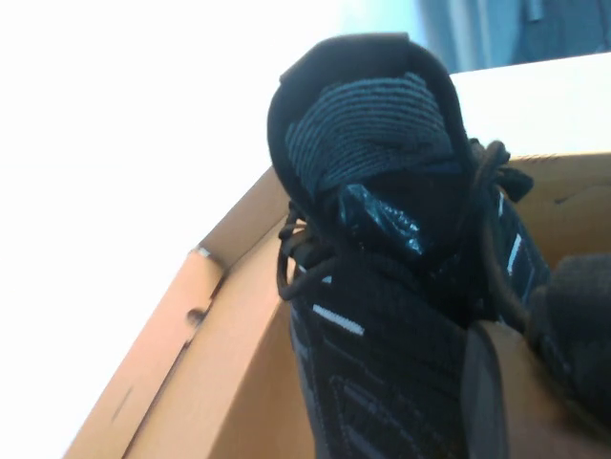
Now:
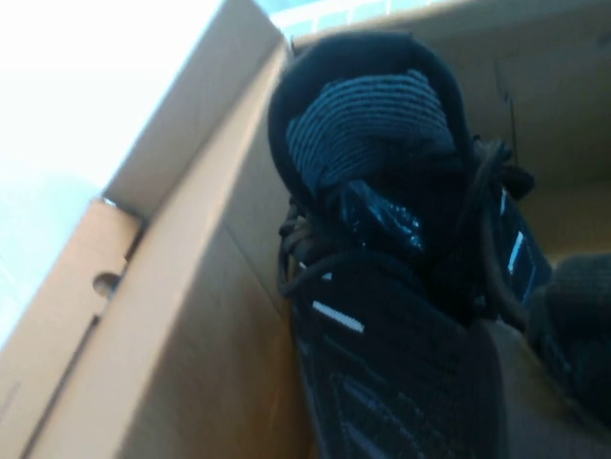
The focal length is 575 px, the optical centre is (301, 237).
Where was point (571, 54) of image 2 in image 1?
[527, 210]
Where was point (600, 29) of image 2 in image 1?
[547, 197]
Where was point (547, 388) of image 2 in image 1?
on the gripper
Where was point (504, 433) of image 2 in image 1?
on the gripper
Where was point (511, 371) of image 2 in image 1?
on the gripper
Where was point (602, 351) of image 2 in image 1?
on the gripper
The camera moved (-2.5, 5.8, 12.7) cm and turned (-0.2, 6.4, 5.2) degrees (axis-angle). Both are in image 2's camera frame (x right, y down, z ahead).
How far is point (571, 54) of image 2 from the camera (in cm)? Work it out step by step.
Match in image 1: (527, 210)
Lens distortion: small
Without the rotation = (527, 210) rotated by (0.2, -6.4, -5.2) degrees = (453, 192)
Parallax in y = 192 - 54 = 138 px
Pixels from centre = 192 - 237 = -45 px
Depth = (focal length * move down - pixels from centre * move ahead) / parallax = (575 * 5.8 - (-45) * 12.7) / 138 = (3335 - (-571.5)) / 138 = 3906.5 / 138 = 28.3 cm
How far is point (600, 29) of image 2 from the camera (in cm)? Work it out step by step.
Match in image 1: (547, 197)
Lens distortion: small
Without the rotation = (547, 197) rotated by (0.2, -6.4, -5.2) degrees = (470, 178)
Parallax in y = 178 - 29 = 149 px
Pixels from centre = 178 - 237 = -59 px
Depth = (focal length * move down - pixels from centre * move ahead) / parallax = (575 * 5.8 - (-59) * 12.7) / 149 = (3335 - (-749.3)) / 149 = 4084.3 / 149 = 27.4 cm
